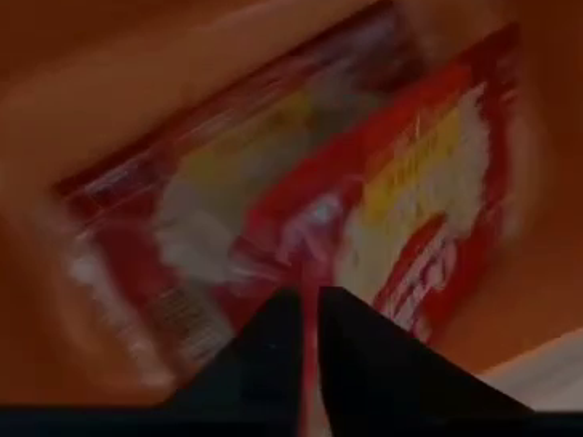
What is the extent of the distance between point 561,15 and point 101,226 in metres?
0.22

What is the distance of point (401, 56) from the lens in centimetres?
24.4

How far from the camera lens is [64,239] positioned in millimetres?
229

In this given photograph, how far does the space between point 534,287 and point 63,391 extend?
0.680 ft

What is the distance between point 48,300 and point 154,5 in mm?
136

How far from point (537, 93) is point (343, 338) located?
0.21 metres

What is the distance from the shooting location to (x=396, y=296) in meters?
0.20

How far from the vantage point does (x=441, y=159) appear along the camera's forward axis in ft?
0.70

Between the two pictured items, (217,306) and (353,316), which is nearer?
(353,316)

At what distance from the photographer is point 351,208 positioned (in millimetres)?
187

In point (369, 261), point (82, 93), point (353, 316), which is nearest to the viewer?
point (353, 316)

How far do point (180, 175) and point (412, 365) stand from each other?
0.582 feet

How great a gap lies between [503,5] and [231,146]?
0.14 meters

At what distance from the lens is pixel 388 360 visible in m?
0.07

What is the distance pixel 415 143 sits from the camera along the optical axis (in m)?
0.20

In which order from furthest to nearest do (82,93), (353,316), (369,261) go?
(82,93) → (369,261) → (353,316)

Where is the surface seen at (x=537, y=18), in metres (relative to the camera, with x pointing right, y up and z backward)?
(0.109, 0.089, -0.234)

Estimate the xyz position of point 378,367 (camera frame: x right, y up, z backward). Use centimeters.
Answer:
(1.2, -2.0, -7.1)

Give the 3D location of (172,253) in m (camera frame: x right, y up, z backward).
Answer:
(-0.054, -0.016, -0.233)

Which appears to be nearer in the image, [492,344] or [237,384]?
[237,384]

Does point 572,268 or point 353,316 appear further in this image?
point 572,268

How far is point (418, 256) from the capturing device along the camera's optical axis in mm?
208

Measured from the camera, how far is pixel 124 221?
229 millimetres
